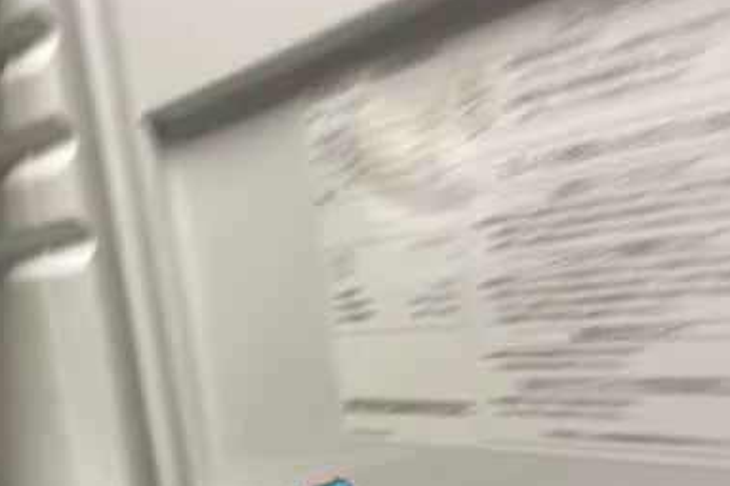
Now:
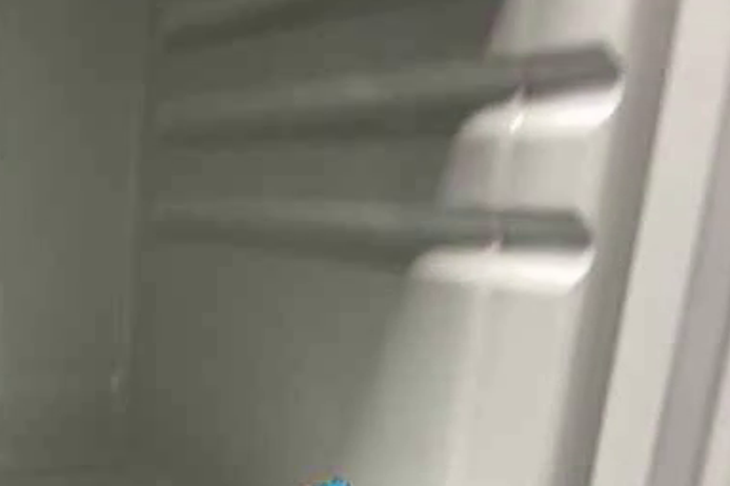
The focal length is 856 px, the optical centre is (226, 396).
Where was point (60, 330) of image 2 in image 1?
out of view
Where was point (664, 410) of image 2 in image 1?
[153, 322]
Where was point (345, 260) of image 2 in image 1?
out of view
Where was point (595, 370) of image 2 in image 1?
[118, 312]
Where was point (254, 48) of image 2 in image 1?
out of view
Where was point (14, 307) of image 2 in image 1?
out of view
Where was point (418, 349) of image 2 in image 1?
[25, 334]
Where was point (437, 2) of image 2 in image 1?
out of view
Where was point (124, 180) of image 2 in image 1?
out of view
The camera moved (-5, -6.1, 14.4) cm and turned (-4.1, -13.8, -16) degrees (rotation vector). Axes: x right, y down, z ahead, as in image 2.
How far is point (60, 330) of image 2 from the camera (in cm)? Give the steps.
Same point in image 1: out of view, so can't triangulate
Depth ≈ 46.4 cm
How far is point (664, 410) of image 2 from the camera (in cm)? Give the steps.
Same point in image 1: (153, 322)
Lens distortion: small
Corrected for the turn = (153, 322) rotated by (4.1, 13.8, 16) degrees = (391, 271)
Parallax in x = 391 - 664 = -273 px
Pixels from centre = 391 - 226 = 165 px
Depth = (focal length * move right - pixels from centre * move ahead) / parallax = (856 * (-5) - 165 * 14.4) / (-273) = (-4280 - 2376) / (-273) = -6656 / (-273) = 24.4 cm
